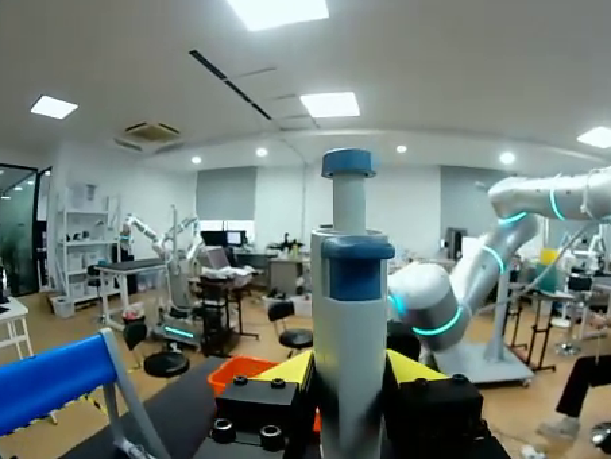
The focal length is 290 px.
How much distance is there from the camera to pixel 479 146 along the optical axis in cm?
357.8

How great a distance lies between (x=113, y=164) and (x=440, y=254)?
6.235 metres

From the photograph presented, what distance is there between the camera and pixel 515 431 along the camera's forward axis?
3.433ft

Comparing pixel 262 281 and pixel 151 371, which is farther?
pixel 262 281

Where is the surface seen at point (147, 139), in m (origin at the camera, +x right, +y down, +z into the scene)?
(-2.611, -1.466, 4.010)

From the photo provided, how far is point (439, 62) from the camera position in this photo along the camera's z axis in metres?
1.955

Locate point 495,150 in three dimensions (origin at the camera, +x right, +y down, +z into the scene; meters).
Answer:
(2.876, -1.283, 3.600)

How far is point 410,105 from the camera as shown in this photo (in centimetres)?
293.4

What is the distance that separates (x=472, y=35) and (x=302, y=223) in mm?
4451

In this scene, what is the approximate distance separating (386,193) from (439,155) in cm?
123.7

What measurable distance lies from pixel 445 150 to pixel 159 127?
4.364 metres

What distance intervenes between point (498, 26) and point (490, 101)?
130.5cm

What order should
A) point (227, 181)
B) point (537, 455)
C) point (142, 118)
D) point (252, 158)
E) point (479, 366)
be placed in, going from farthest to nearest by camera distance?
point (227, 181), point (252, 158), point (142, 118), point (479, 366), point (537, 455)

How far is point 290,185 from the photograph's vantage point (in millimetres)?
5622

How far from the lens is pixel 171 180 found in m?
5.812

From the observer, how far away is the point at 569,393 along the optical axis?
87.8cm

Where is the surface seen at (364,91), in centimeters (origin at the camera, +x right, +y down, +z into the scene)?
(57.7, -146.2, 271.7)

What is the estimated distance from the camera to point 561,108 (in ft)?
6.433

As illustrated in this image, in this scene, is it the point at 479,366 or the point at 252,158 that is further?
the point at 252,158

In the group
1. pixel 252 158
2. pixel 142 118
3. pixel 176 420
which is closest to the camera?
pixel 176 420

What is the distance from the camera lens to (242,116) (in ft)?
11.446

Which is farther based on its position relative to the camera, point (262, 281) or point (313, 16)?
point (262, 281)

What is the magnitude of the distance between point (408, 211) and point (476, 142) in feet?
6.471
